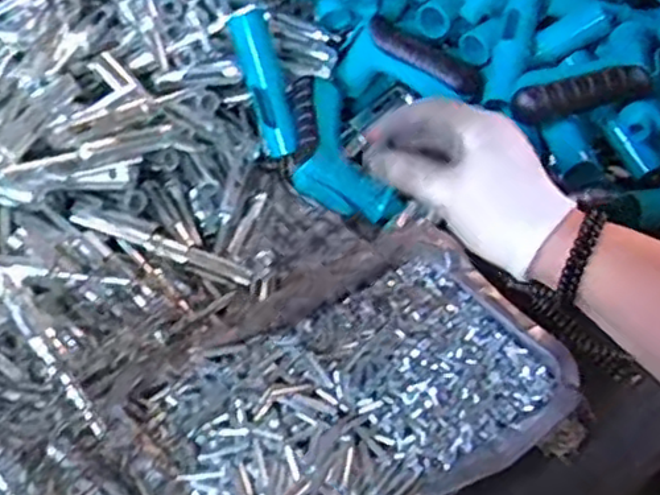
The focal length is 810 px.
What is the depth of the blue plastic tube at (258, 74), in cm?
65.9
